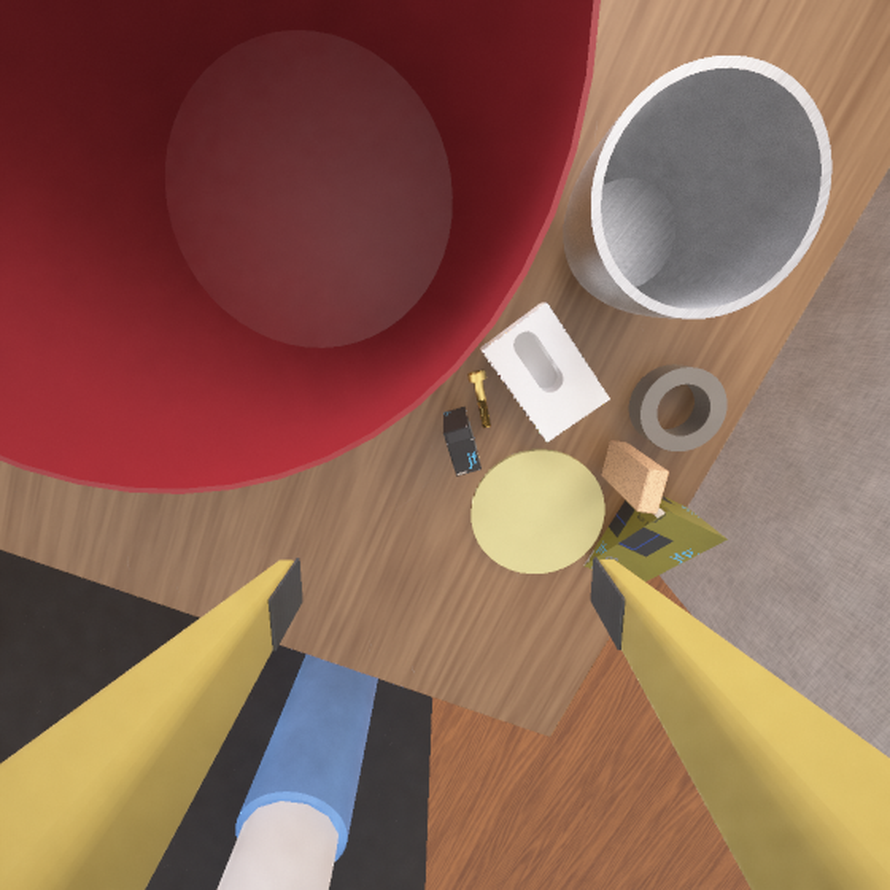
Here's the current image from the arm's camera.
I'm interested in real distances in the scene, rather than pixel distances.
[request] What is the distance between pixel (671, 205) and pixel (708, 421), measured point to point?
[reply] 13 cm.
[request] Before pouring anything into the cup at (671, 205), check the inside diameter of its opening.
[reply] 8 cm.
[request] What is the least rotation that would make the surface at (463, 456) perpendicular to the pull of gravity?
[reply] 0 deg.
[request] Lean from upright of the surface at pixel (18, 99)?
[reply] 12 deg.
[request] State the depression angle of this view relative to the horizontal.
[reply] 75 deg.
